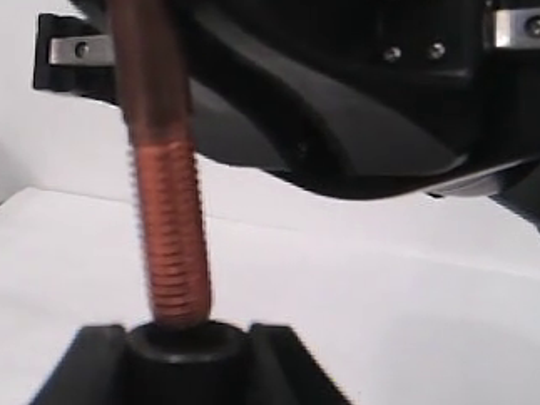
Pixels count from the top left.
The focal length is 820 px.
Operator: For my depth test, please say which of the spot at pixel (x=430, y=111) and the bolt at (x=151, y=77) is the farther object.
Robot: the spot at pixel (x=430, y=111)
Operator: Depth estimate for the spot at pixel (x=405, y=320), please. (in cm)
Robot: 59.7 centimetres
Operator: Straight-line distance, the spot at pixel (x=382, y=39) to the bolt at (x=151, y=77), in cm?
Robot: 5.8 centimetres
